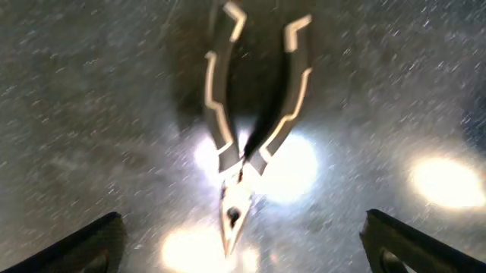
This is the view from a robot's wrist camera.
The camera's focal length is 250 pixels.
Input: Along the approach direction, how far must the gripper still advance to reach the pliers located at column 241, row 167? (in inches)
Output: 2.3 inches.
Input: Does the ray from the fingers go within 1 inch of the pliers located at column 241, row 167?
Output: Yes.
